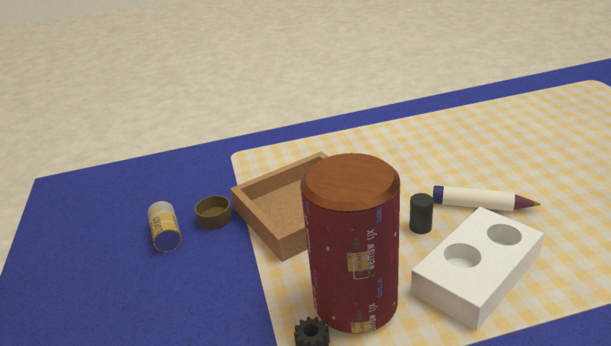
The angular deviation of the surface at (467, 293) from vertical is 90°.
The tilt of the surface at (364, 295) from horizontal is 90°.
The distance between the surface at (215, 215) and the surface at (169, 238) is 48 millimetres.
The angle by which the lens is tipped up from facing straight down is 57°.
